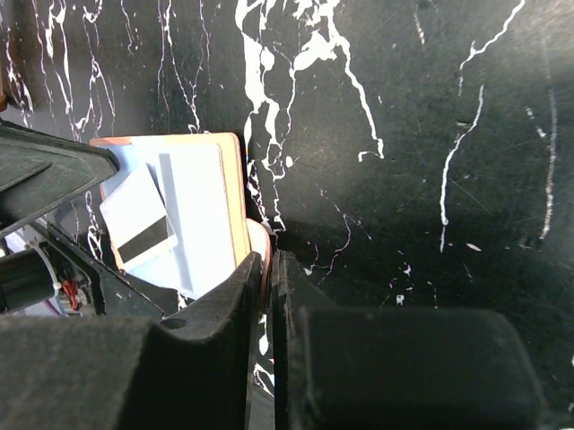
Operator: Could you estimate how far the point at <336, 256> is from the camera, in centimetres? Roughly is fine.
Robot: About 15 cm.
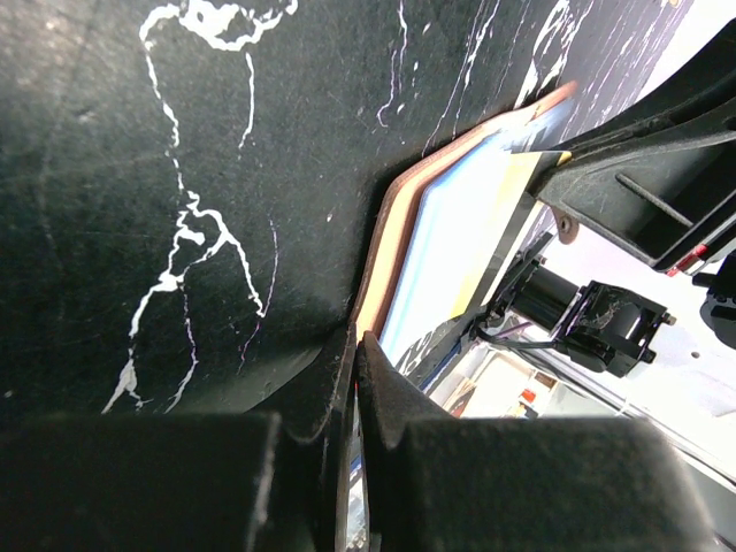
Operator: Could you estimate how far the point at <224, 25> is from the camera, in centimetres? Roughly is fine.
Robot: About 6 cm.
